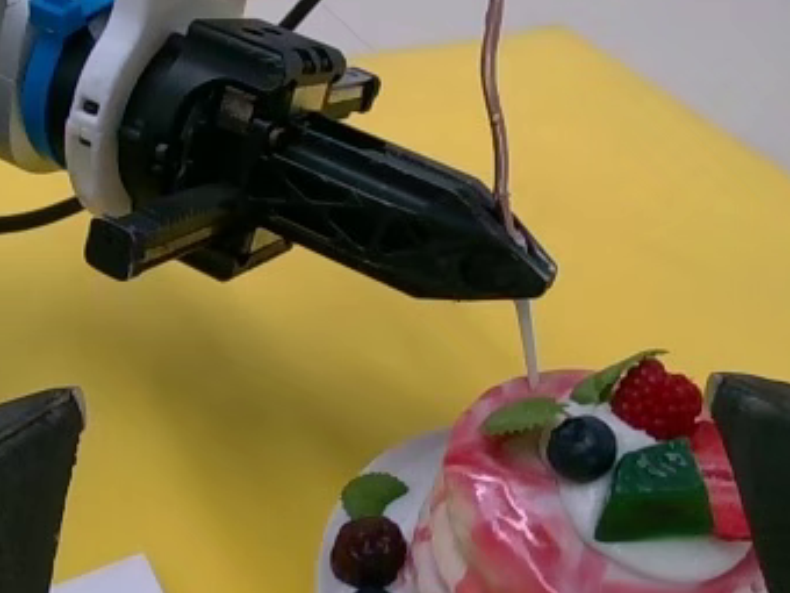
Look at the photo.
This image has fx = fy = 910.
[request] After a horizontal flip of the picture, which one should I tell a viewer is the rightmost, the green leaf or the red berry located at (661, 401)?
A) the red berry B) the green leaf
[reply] B
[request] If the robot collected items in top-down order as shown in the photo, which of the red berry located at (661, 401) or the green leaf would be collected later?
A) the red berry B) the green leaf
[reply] B
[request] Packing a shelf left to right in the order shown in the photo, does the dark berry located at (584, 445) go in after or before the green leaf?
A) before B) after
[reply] B
